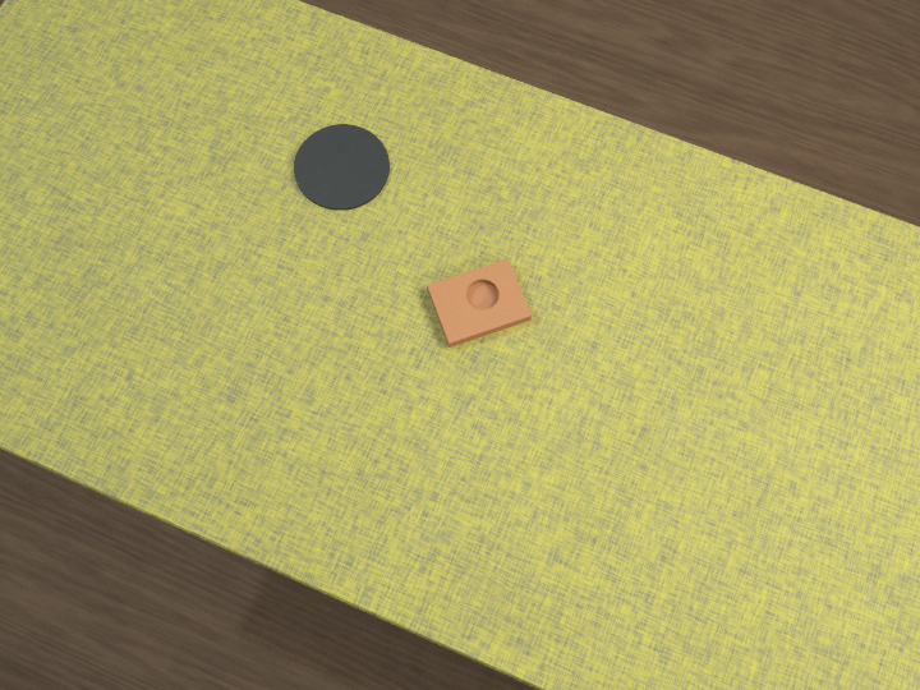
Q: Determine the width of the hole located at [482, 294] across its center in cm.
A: approximately 3 centimeters
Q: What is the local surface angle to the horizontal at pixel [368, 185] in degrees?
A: approximately 0 deg
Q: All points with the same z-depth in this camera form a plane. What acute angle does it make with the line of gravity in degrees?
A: approximately 71 deg
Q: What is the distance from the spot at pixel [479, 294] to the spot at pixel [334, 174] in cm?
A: approximately 20 centimeters
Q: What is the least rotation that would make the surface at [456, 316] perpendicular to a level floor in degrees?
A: approximately 90 deg
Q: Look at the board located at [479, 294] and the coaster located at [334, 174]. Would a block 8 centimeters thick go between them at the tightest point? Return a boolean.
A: true
